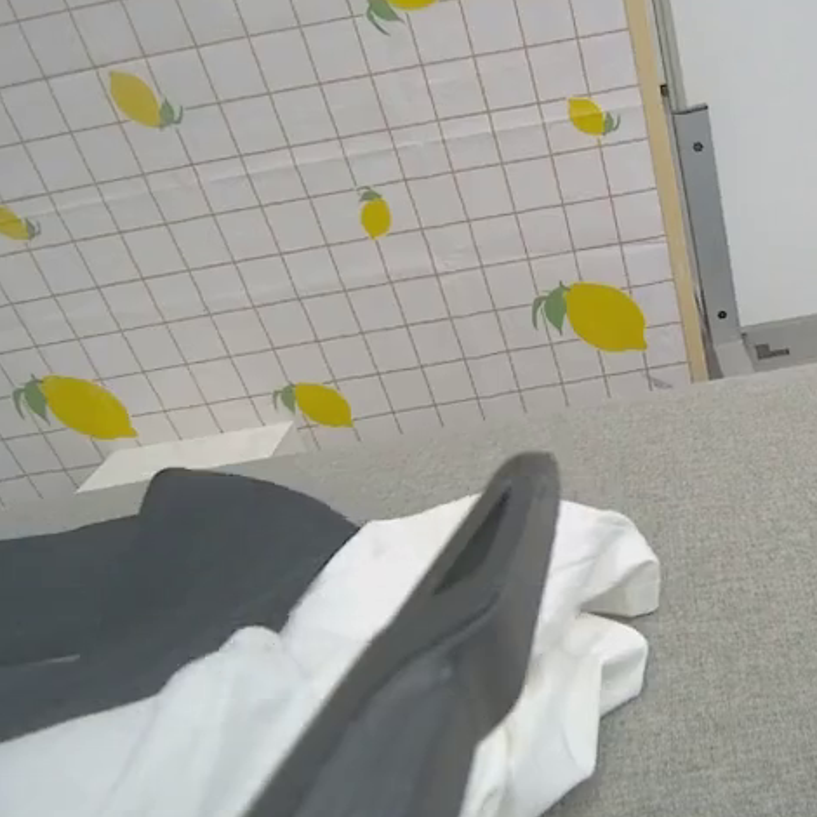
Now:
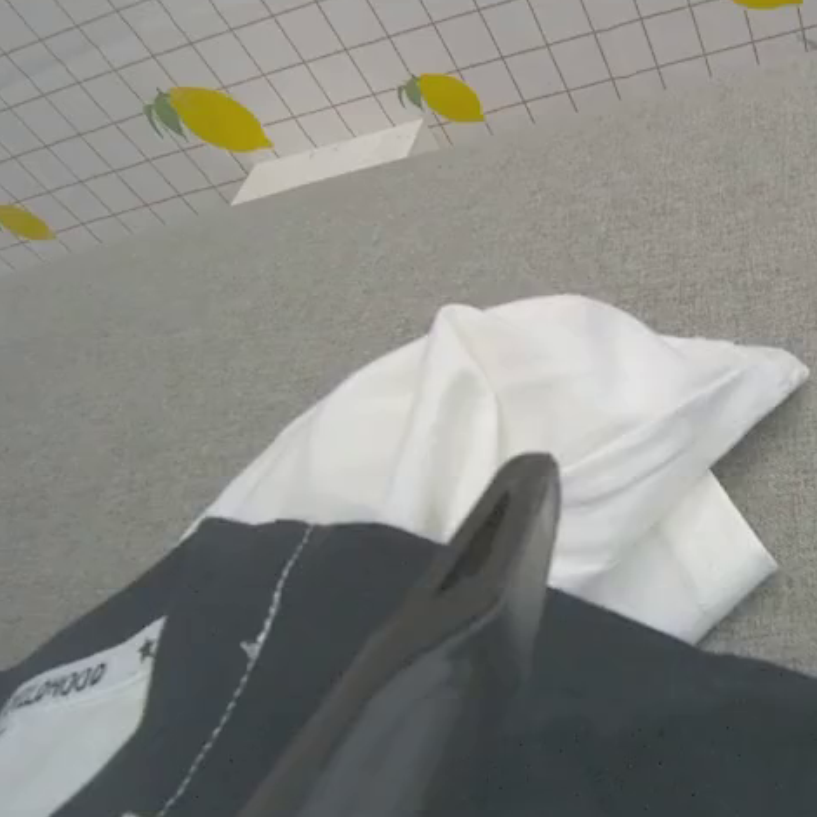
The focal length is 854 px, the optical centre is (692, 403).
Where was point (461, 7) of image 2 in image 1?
[346, 330]
